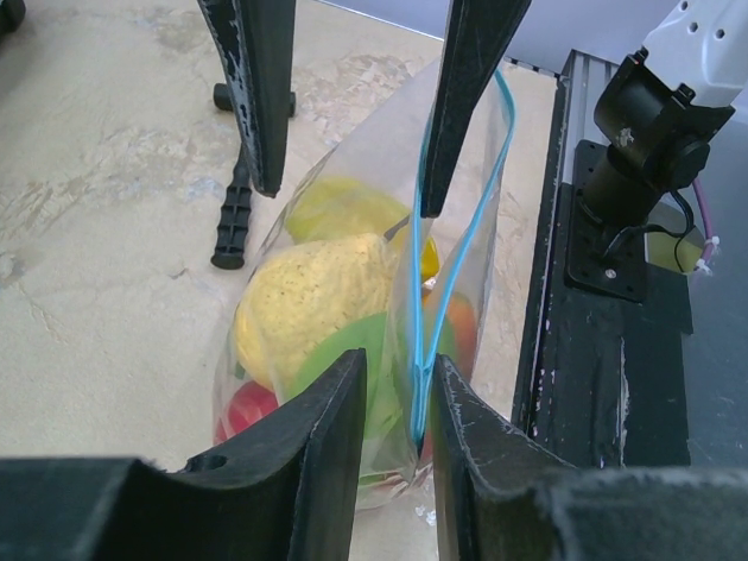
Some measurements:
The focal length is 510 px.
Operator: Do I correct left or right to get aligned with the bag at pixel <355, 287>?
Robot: That's left.
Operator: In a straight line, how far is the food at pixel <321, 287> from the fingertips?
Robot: The gap is 9.3 cm.
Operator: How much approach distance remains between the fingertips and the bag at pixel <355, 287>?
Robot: 7.1 cm or so.
